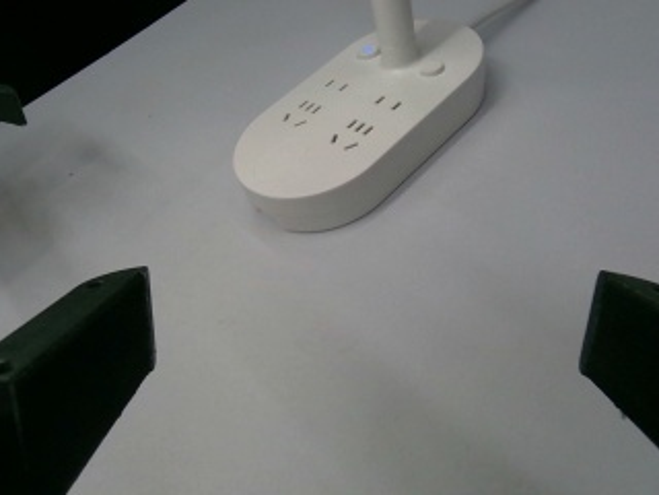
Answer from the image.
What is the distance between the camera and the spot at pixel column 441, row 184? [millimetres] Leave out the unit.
253
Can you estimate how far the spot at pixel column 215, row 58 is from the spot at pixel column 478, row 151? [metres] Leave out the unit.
0.284
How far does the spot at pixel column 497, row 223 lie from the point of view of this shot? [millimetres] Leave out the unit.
227
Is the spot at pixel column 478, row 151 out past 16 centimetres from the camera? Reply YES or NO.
YES.
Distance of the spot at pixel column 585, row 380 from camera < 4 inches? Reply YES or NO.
NO.
